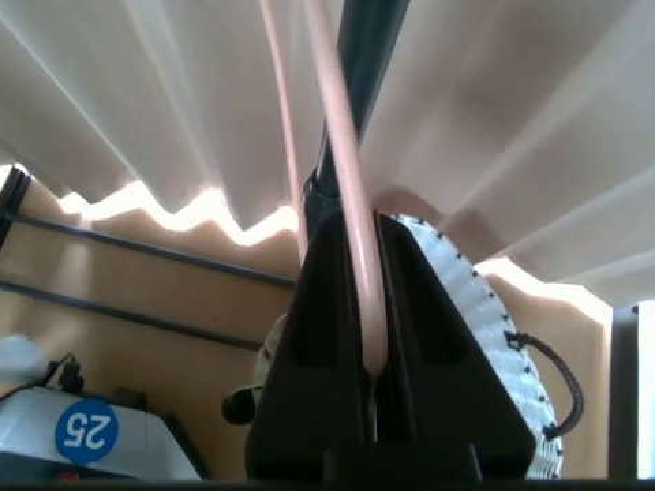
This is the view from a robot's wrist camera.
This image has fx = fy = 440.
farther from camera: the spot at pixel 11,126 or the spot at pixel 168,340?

the spot at pixel 168,340

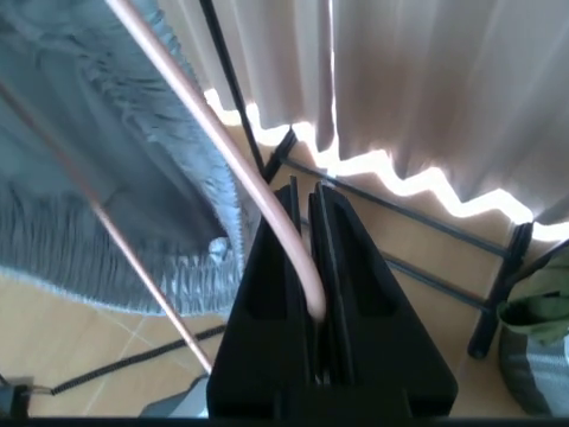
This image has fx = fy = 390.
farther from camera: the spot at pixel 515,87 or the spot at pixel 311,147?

the spot at pixel 311,147

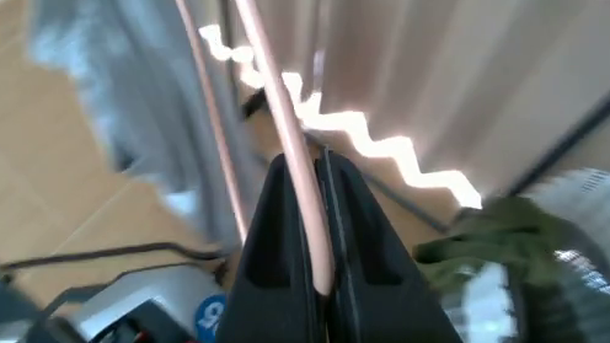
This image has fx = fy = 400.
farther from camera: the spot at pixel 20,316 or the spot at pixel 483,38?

the spot at pixel 483,38

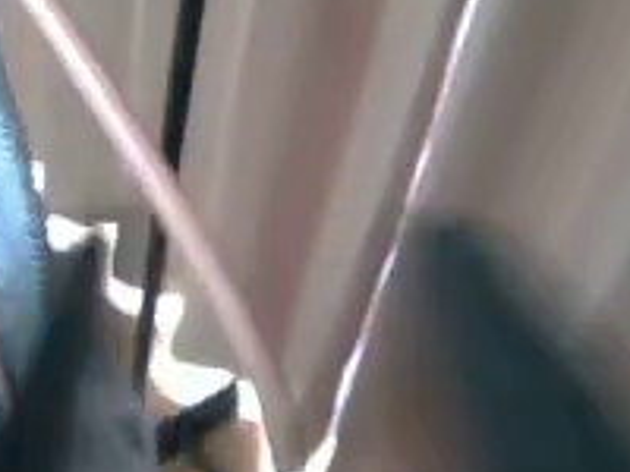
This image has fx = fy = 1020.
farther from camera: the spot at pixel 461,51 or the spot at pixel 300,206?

the spot at pixel 300,206

